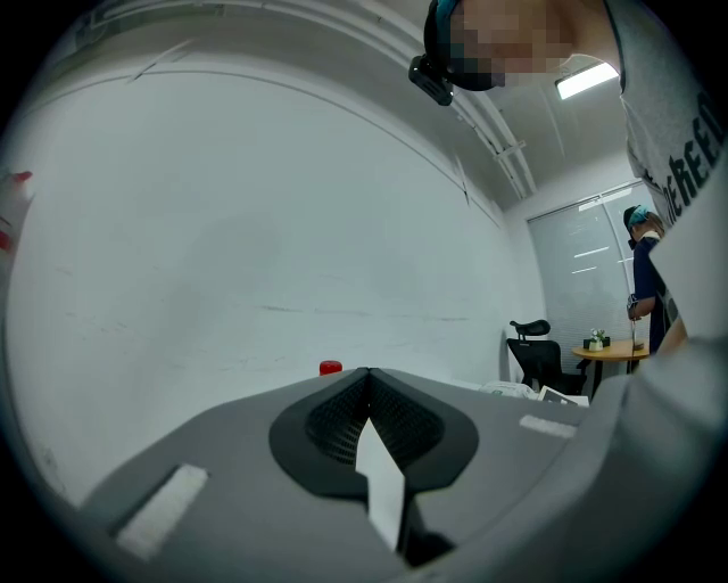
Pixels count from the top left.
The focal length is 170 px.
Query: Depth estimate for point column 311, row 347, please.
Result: The distance between the lens and point column 311, row 347 is 453 mm.
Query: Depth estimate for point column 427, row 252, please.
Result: The distance between the lens and point column 427, row 252 is 779 mm.
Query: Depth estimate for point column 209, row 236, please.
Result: The distance between the lens and point column 209, row 236 is 347 mm.
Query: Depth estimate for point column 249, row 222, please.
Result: The distance between the lens and point column 249, row 222 is 409 mm.
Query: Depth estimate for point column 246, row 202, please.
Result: The distance between the lens and point column 246, row 202 is 406 mm.
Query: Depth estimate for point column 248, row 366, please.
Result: The distance between the lens and point column 248, row 366 is 362 mm.
